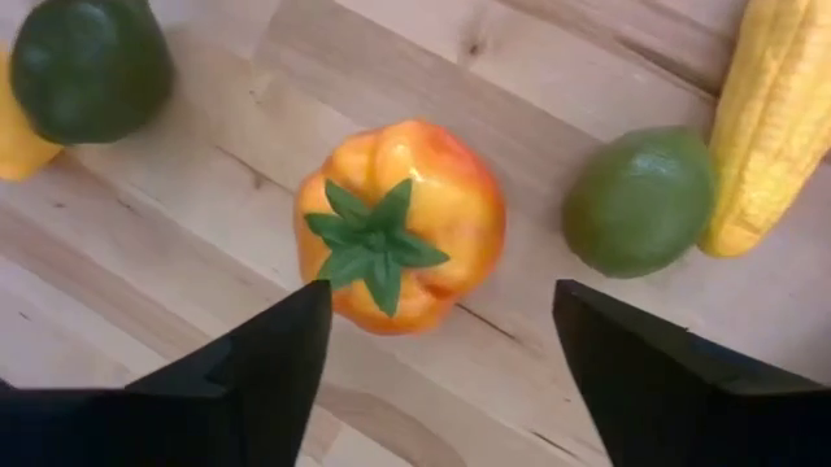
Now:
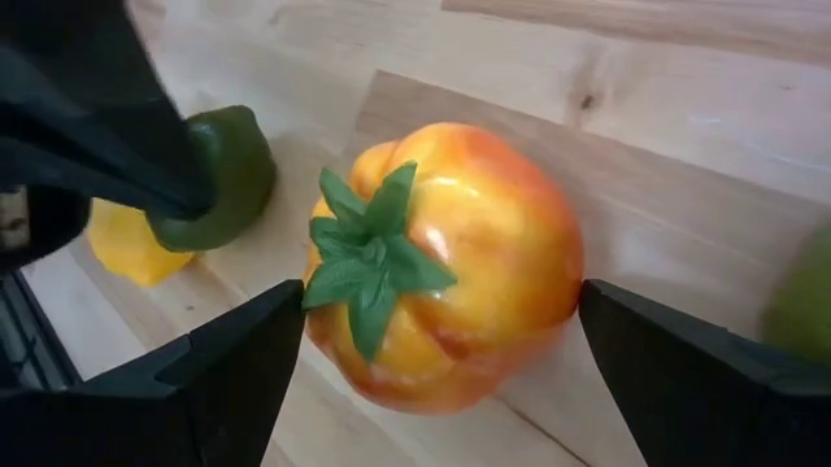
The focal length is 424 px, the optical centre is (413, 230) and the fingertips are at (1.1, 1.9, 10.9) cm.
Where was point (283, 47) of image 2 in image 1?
out of view
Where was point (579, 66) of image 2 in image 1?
[470, 21]
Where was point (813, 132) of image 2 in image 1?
[600, 94]
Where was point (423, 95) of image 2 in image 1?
[338, 13]
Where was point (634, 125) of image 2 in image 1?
[505, 72]
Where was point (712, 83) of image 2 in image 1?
[554, 51]
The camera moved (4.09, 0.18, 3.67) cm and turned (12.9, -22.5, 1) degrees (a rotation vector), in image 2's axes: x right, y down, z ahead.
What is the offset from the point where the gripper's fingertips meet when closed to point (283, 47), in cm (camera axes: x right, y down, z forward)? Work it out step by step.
Same point in image 1: out of view, so can't triangulate
Depth ≈ 22.6 cm
Right of the camera ≈ -7.0 cm
Down from the camera ≈ -9.9 cm
Offset = (right, down, depth) - fingertips = (-7.0, -9.9, 22.6) - (1.1, 1.9, 10.9) = (-8.1, -11.8, 11.7) cm
Between the fingers? no
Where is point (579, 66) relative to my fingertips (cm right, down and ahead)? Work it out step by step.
Same point in image 1: (470, 21)
Lens distortion: small
Without the rotation = (470, 21) rotated by (-12.9, 22.5, -1) degrees = (643, 108)
Disparity in x = 643 - 579 = 64 px
Pixels from centre = 643 - 413 = 230 px
Depth = (focal length × move right - pixels from centre × move ahead) / disparity = (424 × 4.09 - 230 × 3.67) / 64 = (1734.16 - 844.1) / 64 = 890.06 / 64 = 13.9 cm
Right of the camera = (x - centre x) × depth / focal length = (579 - 413) × 13.9 / 424 = 5.4 cm
Down from the camera = (y - centre y) × depth / focal length = (66 - 230) × 13.9 / 424 = -5.4 cm
Offset = (right, down, depth) - fingertips = (5.4, -5.4, 13.9) - (1.1, 1.9, 10.9) = (4.3, -7.3, 3.0) cm
Between the fingers? no
